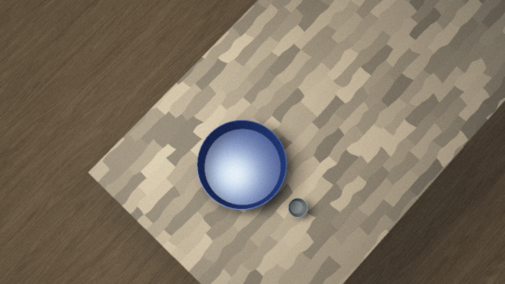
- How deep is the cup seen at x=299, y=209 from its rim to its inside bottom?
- 0.047 m.
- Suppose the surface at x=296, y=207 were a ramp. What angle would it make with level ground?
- 1 degree.
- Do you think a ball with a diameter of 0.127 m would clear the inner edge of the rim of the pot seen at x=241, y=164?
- Yes.
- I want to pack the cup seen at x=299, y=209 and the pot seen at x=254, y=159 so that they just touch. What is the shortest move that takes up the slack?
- 0.045 m.
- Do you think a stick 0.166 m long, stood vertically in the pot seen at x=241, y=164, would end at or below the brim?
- No.
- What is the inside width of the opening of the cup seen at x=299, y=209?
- 0.049 m.
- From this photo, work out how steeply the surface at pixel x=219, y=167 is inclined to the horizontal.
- 0 degrees.
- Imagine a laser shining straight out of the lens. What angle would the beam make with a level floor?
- 83 degrees.
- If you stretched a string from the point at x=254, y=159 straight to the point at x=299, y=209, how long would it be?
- 0.186 m.
